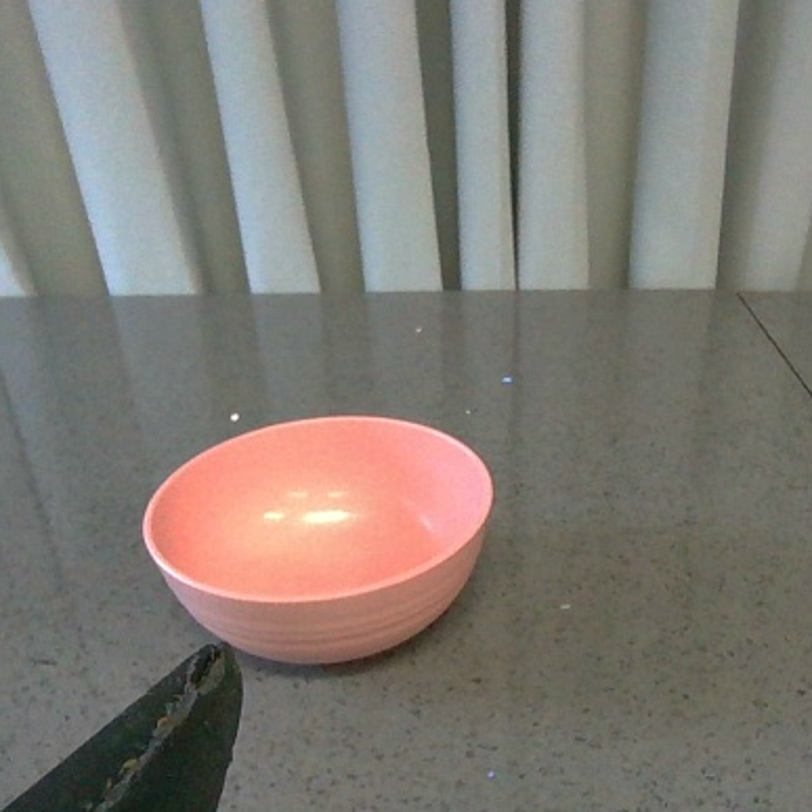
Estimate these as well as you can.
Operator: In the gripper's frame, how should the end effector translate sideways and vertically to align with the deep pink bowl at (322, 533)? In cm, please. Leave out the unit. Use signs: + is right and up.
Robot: -8, -15
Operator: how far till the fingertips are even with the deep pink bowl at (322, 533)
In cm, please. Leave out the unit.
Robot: 25
